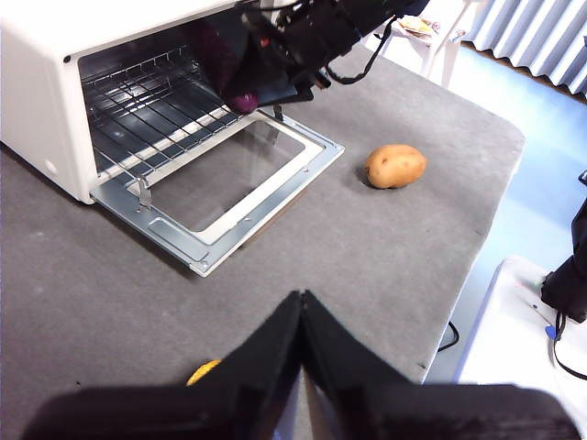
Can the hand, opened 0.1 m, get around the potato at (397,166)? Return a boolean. true
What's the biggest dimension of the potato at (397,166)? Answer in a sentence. The length of the potato at (397,166) is about 0.09 m.
